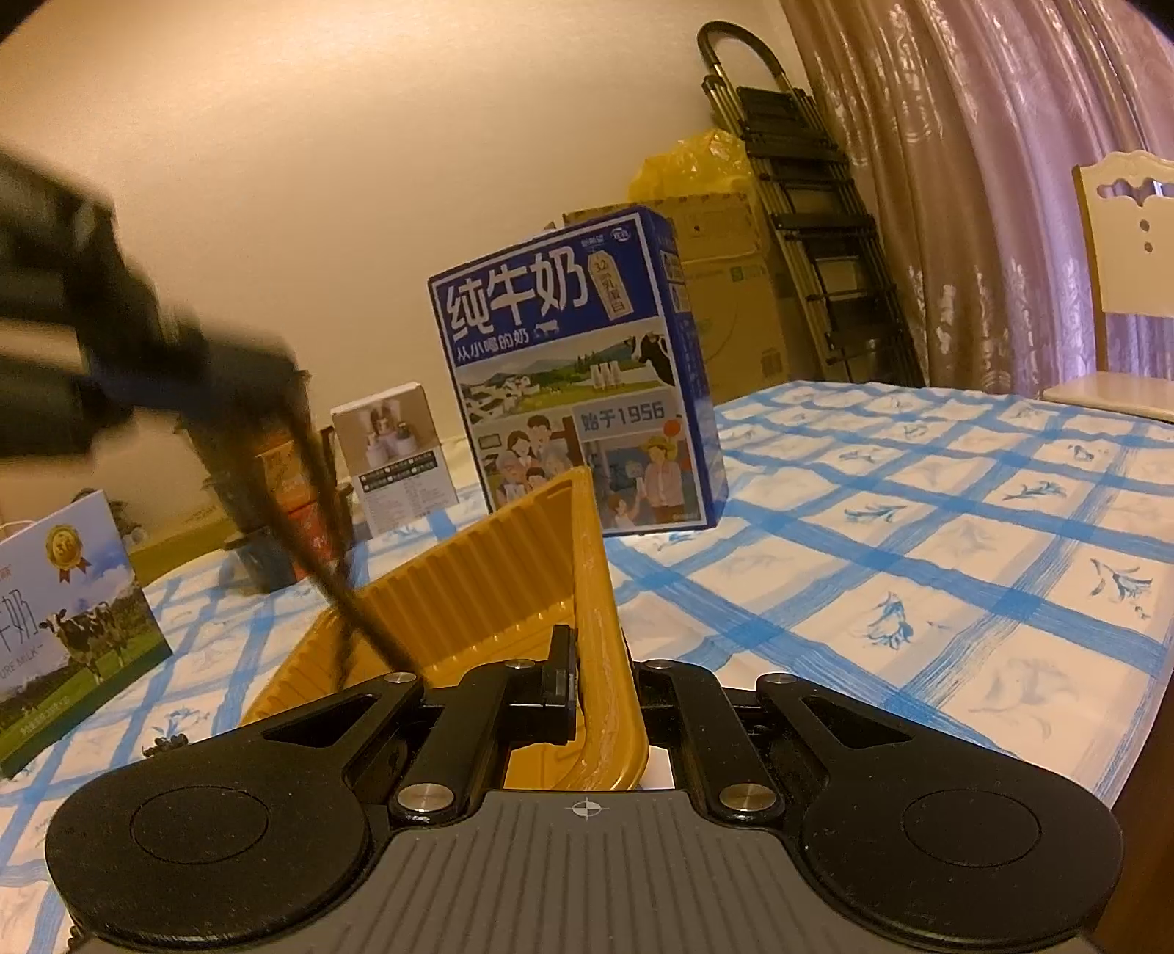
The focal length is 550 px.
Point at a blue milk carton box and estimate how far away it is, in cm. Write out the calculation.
Location: (580, 375)
Endpoints: (544, 235), (616, 536)
Size in the image = √((616 − 544)² + (536 − 235)²) = 309 px
True size ≈ 27.7 cm
Distance = focal length × true size / size in the image = 550 × 27.7 / 309 = 49.3 cm
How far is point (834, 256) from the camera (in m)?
1.46
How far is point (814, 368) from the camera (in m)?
1.46
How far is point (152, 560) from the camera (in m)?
0.82
